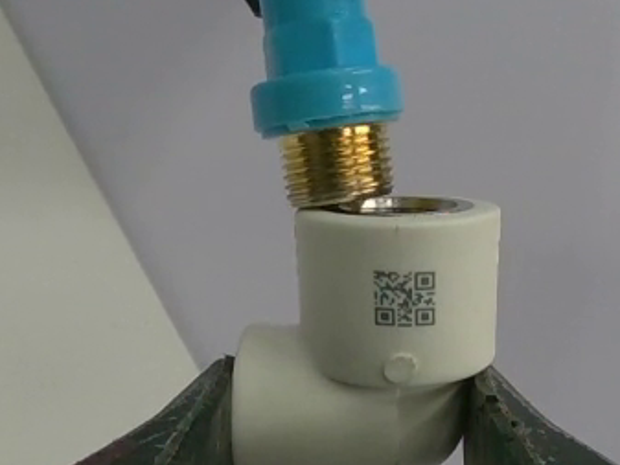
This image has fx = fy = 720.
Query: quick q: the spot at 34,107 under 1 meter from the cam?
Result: Yes
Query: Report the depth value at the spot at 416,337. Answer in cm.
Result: 11.8 centimeters
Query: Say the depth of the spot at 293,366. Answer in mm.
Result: 129 millimeters
